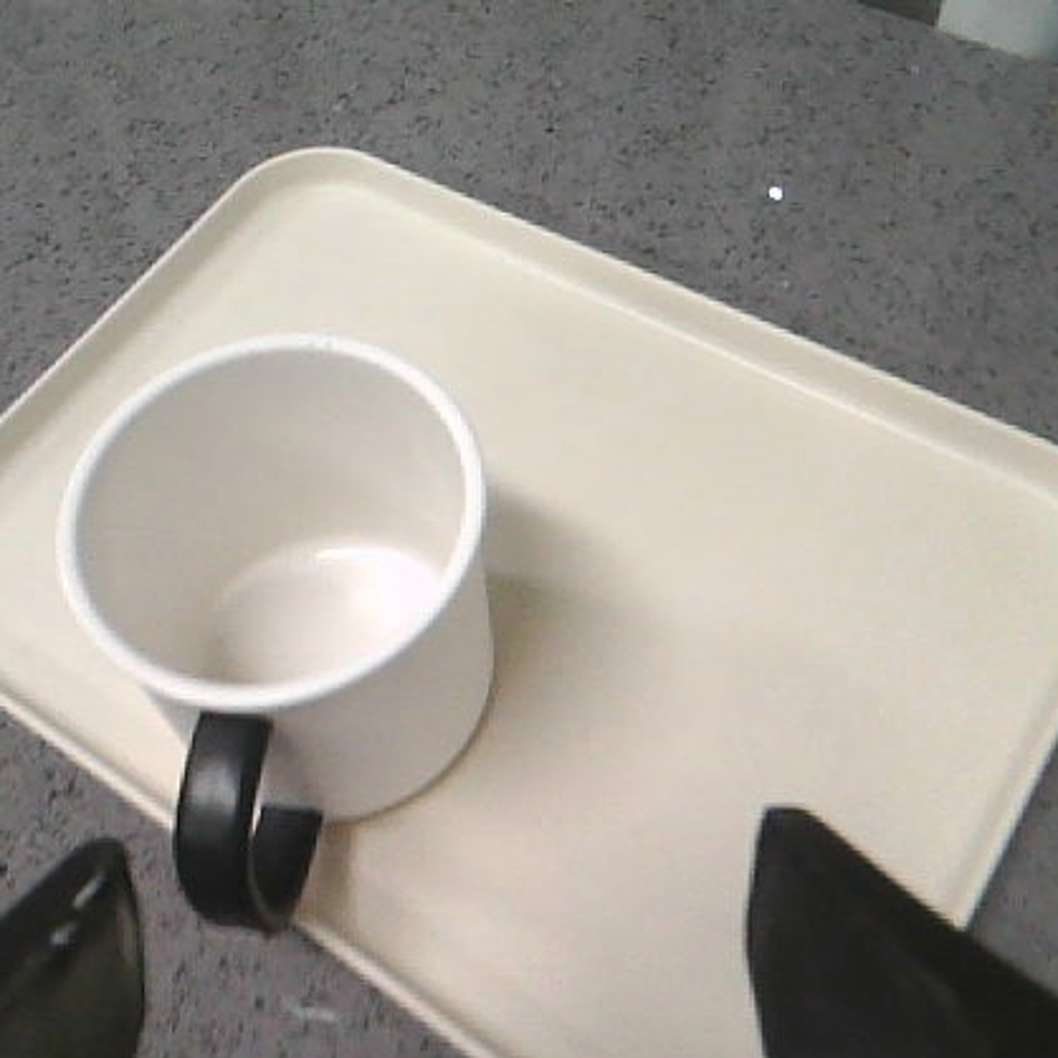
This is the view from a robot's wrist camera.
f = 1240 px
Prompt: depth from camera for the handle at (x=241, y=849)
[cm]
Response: 25.4 cm

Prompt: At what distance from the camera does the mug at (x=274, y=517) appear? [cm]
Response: 34.3 cm

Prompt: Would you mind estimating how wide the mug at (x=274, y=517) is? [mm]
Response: 76 mm

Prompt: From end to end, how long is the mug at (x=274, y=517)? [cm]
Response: 11.7 cm

